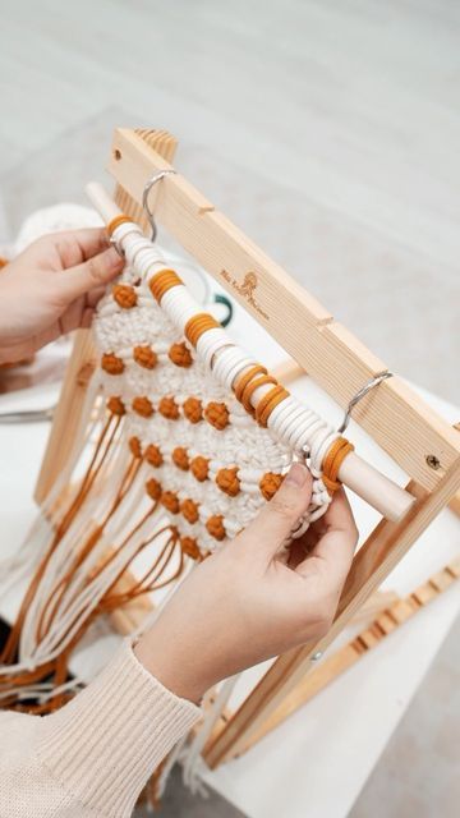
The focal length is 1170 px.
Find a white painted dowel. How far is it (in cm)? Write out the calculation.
Pixel: (352, 463)
Edges: (86, 189), (400, 517)
Apparent size = √((400 - 86)² + (517 - 189)²) = 454 px
Actual size ≈ 25.5 cm
Depth = focal length · actual size / apparent size = 1170 · 25.5 / 454 = 65.7 cm
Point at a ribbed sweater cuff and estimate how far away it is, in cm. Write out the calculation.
Pixel: (114, 735)
Edges: (69, 793), (156, 680)
Apparent size = √((156 - 69)² + (793 - 680)²) = 143 px
Actual size ≈ 8.5 cm
Depth = focal length · actual size / apparent size = 1170 · 8.5 / 143 = 69.5 cm
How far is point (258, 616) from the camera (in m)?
0.67
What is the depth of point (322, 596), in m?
0.67
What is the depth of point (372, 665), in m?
1.01
